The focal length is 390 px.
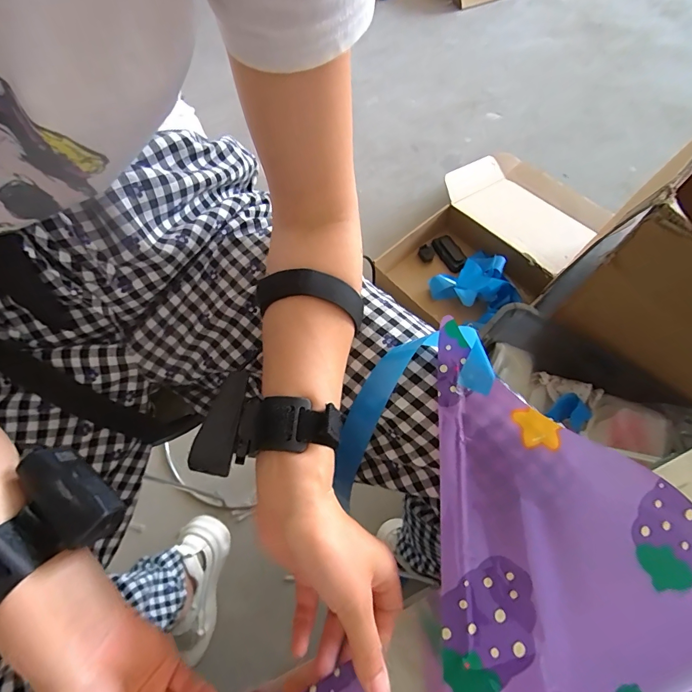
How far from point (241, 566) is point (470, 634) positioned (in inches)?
24.60

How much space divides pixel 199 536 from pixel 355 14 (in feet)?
2.29

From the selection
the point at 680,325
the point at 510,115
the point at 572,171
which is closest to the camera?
the point at 680,325

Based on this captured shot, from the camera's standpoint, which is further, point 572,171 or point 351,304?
point 572,171

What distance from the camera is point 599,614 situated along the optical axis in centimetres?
27.3

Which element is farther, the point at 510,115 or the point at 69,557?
the point at 510,115

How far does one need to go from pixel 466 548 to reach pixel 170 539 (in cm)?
65.7

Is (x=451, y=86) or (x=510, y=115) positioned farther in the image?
(x=451, y=86)

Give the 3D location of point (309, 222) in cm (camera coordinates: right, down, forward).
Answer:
(-2.8, -9.3, 29.1)

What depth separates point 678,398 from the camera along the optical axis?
24.55 inches

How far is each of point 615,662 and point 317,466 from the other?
24.4cm

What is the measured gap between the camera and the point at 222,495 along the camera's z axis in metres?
0.77

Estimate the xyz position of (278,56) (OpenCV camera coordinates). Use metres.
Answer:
(-0.033, -0.143, 0.188)

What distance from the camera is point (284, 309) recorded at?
0.28 meters

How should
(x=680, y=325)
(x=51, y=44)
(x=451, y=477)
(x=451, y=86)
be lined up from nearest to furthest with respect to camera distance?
(x=51, y=44), (x=451, y=477), (x=680, y=325), (x=451, y=86)

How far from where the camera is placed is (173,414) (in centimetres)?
42.3

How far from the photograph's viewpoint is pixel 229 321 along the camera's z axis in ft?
1.13

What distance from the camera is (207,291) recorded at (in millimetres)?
352

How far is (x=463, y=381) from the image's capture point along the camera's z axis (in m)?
0.29

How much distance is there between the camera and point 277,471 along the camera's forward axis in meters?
0.25

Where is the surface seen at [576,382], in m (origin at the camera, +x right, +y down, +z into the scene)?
(0.431, 0.068, 0.738)

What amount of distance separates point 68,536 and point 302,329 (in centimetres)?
18.9

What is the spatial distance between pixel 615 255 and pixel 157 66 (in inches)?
25.03
